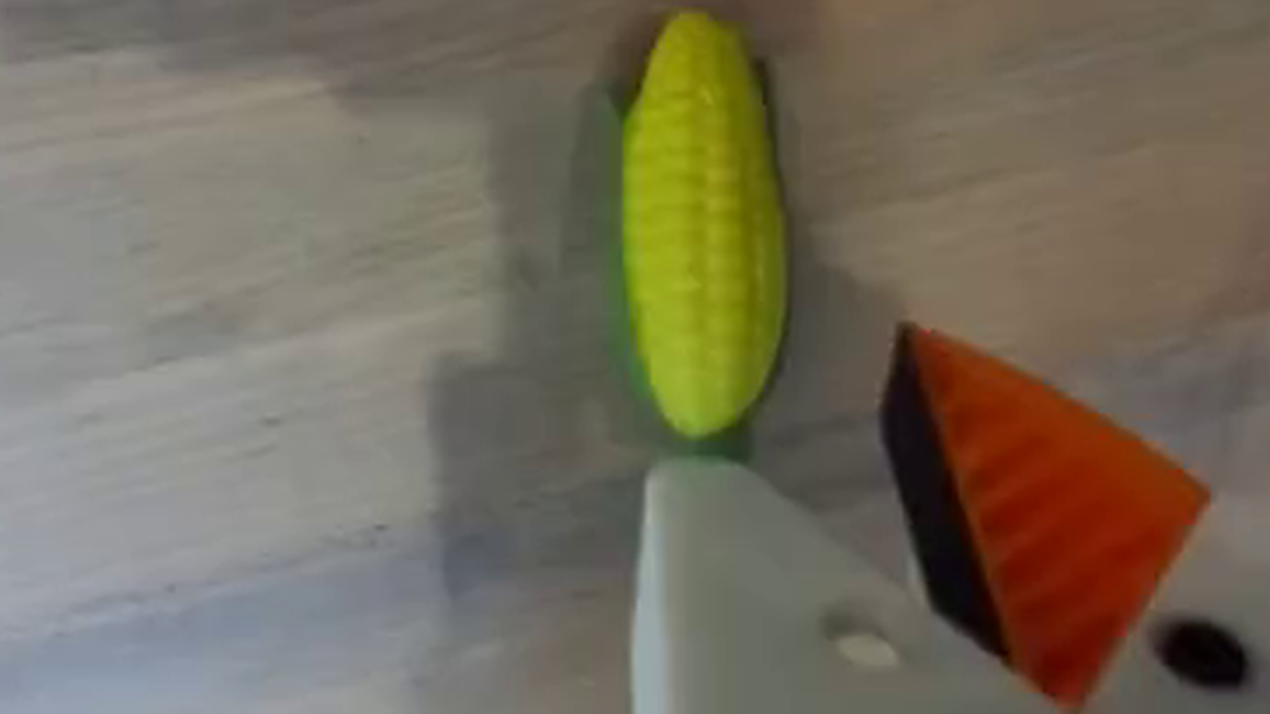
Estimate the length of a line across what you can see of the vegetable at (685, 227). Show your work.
Actual span ≈ 3.4 cm
Endpoints: (621, 227), (788, 227)
Apparent span = 788 - 621 = 167 px
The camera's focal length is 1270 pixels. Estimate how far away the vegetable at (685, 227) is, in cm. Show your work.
Distance from the camera = focal length · actual span / apparent span = 1270 · 3.4 / 167 = 25.9 cm
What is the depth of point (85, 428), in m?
0.27
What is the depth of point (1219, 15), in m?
0.29
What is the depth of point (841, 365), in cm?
29.0
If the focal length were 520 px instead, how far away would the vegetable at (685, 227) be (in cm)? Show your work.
Distance from the camera = focal length · actual span / apparent span = 520 · 3.4 / 167 = 10.6 cm
